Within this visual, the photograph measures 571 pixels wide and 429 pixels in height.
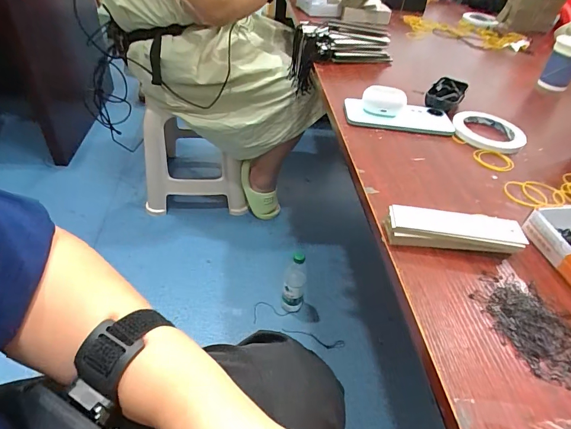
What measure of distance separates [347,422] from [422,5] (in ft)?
4.119

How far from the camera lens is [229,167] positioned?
1265 mm

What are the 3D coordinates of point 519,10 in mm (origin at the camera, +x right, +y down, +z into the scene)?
(686, -597, 1063)

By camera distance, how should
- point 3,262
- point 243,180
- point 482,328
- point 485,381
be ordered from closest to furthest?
point 3,262 < point 485,381 < point 482,328 < point 243,180

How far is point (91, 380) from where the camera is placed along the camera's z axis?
0.764ft

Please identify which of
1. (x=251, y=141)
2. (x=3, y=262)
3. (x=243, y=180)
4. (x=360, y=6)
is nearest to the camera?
(x=3, y=262)

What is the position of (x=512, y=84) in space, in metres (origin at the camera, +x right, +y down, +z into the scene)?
(0.619, -0.355, 0.989)

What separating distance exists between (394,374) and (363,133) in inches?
29.85

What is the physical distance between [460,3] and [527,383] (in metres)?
1.433

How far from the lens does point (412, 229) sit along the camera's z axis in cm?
34.4

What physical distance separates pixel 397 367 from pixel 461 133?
0.727 m

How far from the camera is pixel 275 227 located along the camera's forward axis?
140.3 cm

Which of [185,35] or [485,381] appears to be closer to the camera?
[485,381]

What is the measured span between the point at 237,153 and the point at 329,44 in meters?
0.526

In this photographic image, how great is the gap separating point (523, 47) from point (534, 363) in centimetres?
96.5

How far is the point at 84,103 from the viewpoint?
59.33 inches

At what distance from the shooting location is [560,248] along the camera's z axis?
353mm

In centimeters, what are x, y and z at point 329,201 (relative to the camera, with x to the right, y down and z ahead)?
(21.7, -6.6, 180.6)

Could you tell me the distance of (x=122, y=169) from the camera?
57.71 inches

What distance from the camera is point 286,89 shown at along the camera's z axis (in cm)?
98.7

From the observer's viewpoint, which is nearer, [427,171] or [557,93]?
[427,171]

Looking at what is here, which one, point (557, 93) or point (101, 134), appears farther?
point (101, 134)

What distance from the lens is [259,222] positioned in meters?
1.409
